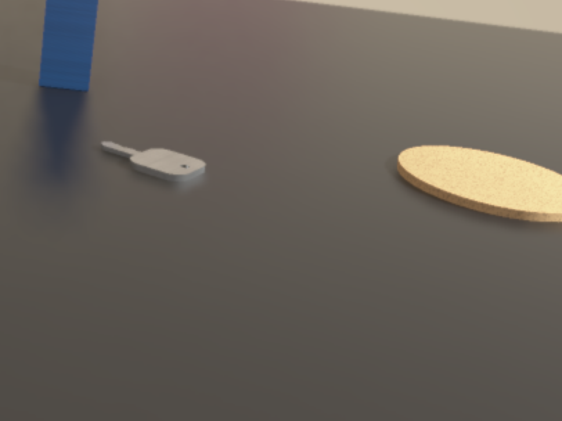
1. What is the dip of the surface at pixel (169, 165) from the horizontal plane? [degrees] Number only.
1
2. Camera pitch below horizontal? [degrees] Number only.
20
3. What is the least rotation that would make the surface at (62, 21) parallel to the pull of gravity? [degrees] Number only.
0
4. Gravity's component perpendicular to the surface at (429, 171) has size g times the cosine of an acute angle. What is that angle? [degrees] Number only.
0
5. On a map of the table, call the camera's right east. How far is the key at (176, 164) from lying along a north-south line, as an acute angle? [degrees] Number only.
70
